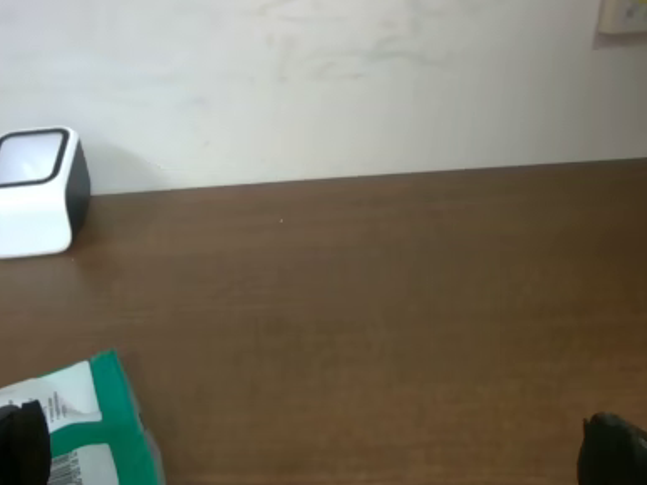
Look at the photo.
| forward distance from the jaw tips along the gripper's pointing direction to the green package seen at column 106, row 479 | 5 inches. |
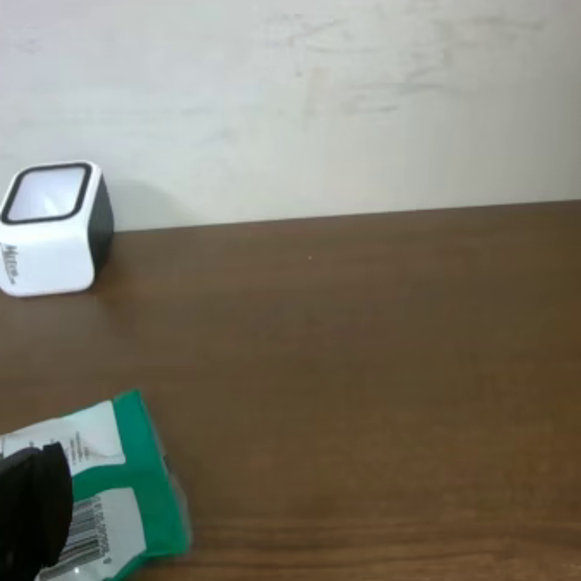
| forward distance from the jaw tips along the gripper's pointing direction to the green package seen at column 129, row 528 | 5 inches. |
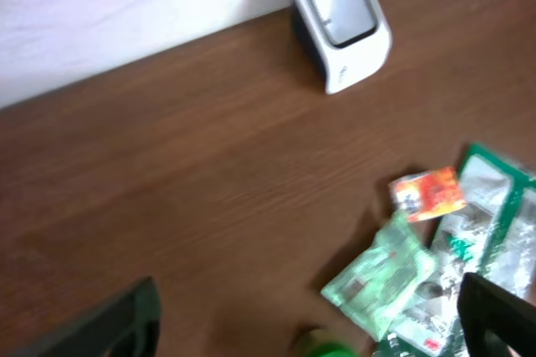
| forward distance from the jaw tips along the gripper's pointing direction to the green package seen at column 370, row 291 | 7 inches. |
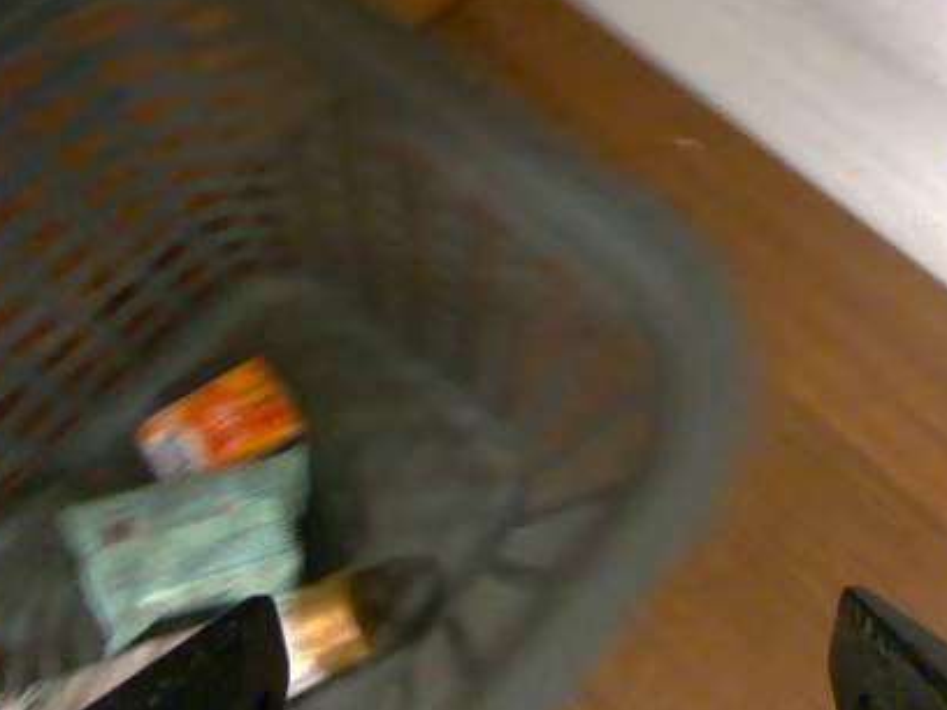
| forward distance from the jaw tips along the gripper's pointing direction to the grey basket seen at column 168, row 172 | 11 inches. |
